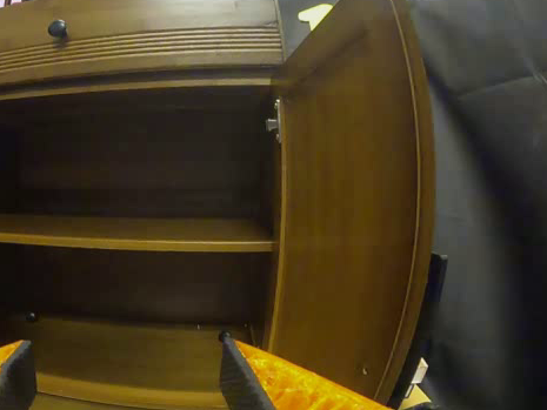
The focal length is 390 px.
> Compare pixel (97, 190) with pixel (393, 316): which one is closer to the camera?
pixel (393, 316)
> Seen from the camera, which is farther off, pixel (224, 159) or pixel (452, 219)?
pixel (452, 219)
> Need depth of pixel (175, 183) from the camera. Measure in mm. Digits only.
745
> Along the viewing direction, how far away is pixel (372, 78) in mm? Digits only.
206
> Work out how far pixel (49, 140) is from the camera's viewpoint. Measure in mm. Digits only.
678
